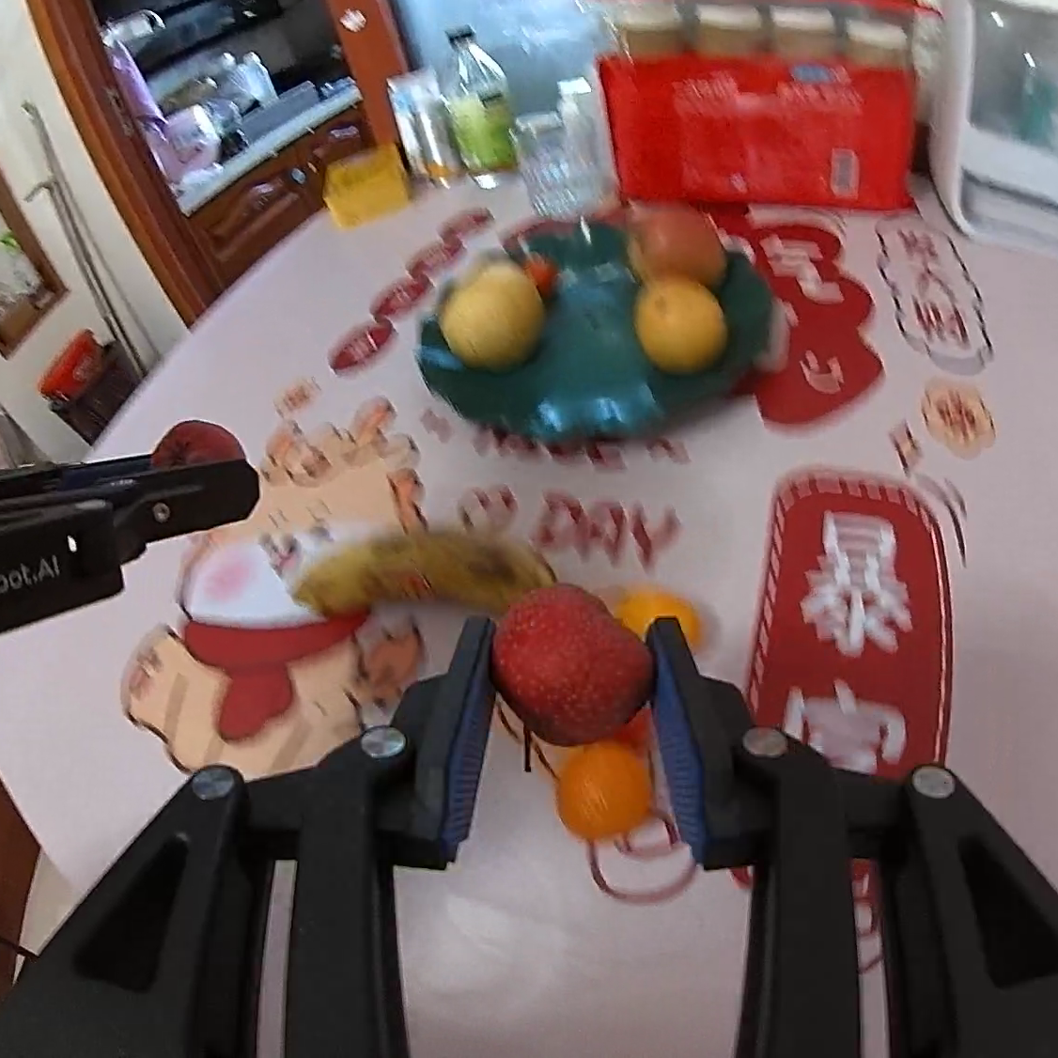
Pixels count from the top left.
Prompt: Which would be less likely to stick out past the edges of a small coaster if placed on it, the round yellow fruit located at (680, 321) or the bright red fruit located at (570, 669)?
Response: the bright red fruit

Prompt: To bring the banana into the middle of the view after focusing on the round yellow fruit located at (680, 321), should I tell the operator to pan left or right?
Response: left

Prompt: If a robot planned a grasp for the bright red fruit located at (570, 669) assuming it was the size of the round yellow fruit located at (680, 321), would it overestimate or underestimate the object's width?
Response: overestimate

Prompt: Which way, left or right in the camera view, would the round yellow fruit located at (680, 321) need to slide to close the horizontal gap with the banana?
Response: left

Prompt: For a time-of-flight sensor at the lens, would the bright red fruit located at (570, 669) or the banana return its echo earlier? Answer the banana or the bright red fruit located at (570, 669).
Response: the bright red fruit

